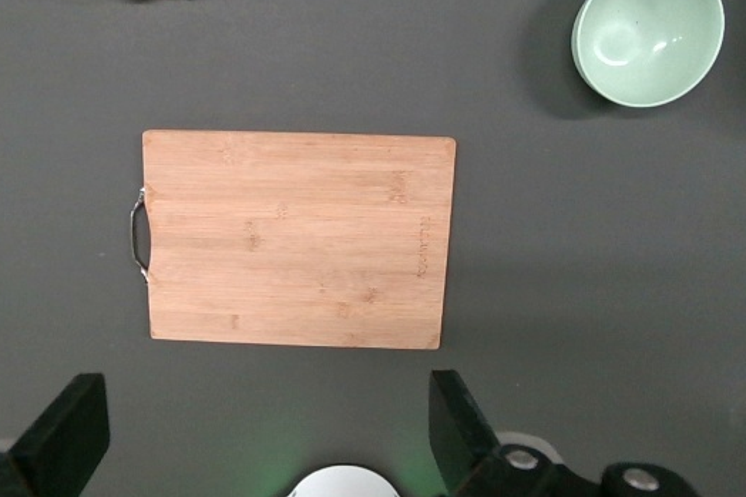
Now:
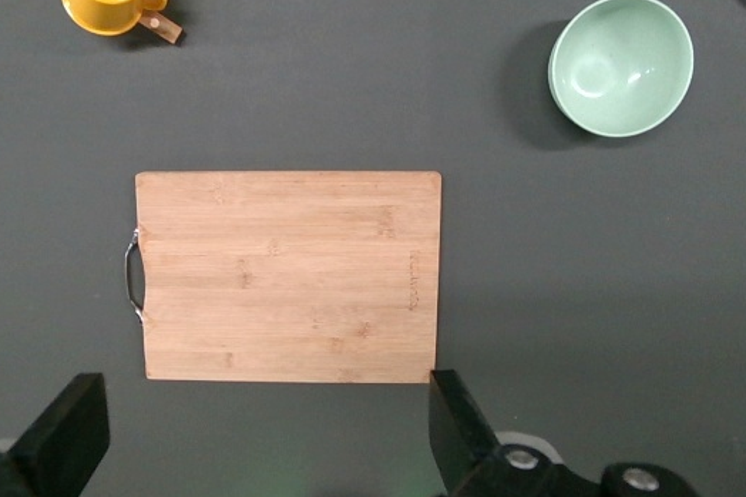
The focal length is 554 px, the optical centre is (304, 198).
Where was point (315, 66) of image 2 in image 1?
[331, 24]
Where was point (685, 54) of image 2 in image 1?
[716, 23]
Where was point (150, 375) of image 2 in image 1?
[154, 335]
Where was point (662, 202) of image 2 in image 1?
[678, 176]
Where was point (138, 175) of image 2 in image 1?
[146, 133]
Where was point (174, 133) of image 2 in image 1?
[183, 90]
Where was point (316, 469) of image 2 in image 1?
[318, 430]
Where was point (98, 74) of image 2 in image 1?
[105, 26]
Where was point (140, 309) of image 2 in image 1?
[145, 269]
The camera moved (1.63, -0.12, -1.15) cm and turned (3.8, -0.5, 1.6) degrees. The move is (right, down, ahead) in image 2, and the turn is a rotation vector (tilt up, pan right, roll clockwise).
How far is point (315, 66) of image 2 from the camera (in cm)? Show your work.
In image 1: (331, 24)
Lens distortion: small
With the camera's turn undone = (331, 24) rotated by (-3.8, 0.5, -1.6) degrees = (331, 63)
Parallax in x = 331 - 315 = 16 px
Pixels from centre = 331 - 304 = 27 px
Depth = (focal length * move right - pixels from centre * move ahead) / parallax = (554 * 1.63 - 27 * (-1.15)) / 16 = (903.02 - (-31.05)) / 16 = 934.07 / 16 = 58.4 cm
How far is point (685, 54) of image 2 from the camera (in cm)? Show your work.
In image 1: (716, 23)
Lens distortion: small
With the camera's turn undone = (716, 23) rotated by (-3.8, 0.5, -1.6) degrees = (711, 50)
Parallax in x = 711 - 685 = 26 px
Pixels from centre = 711 - 304 = 407 px
Depth = (focal length * move right - pixels from centre * move ahead) / parallax = (554 * 1.63 - 407 * (-1.15)) / 26 = (903.02 - (-468.05)) / 26 = 1371.07 / 26 = 52.7 cm
